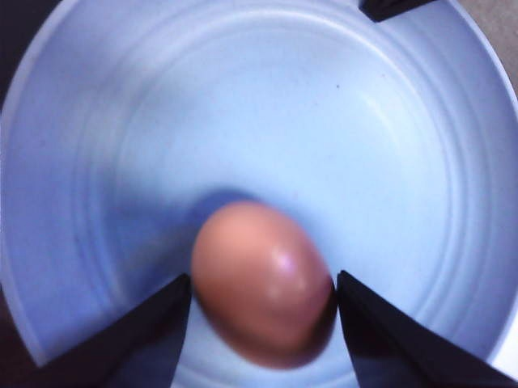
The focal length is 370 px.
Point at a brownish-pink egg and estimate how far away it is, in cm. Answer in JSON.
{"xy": [263, 283], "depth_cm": 10.9}
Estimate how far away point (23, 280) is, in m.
0.113
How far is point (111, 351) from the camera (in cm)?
7.8
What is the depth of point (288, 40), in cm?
16.0
